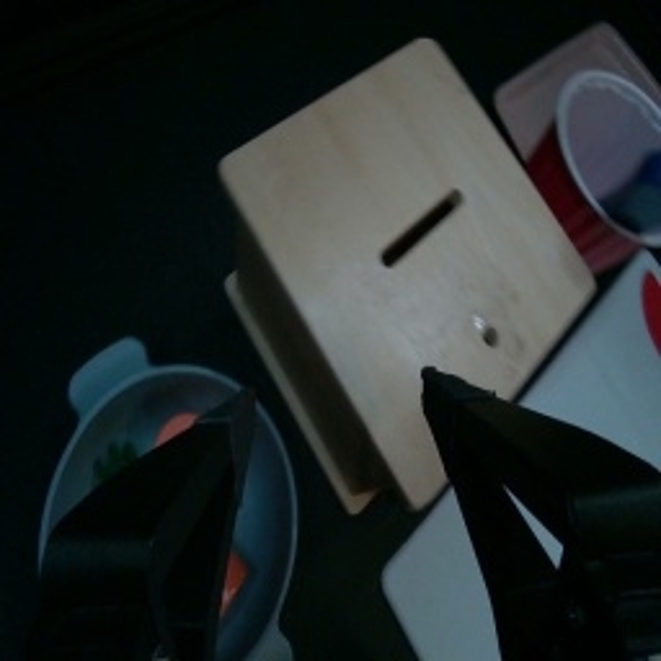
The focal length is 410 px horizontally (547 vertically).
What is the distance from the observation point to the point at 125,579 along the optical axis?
69 mm

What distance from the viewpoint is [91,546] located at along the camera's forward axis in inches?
2.76

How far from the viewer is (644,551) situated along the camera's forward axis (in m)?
0.072

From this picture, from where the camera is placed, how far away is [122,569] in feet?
0.227

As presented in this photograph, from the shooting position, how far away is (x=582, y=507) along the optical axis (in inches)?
2.83

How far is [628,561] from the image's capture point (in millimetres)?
71

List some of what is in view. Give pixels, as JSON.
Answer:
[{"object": "wooden box", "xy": [414, 259]}]

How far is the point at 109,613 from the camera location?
6.9 centimetres
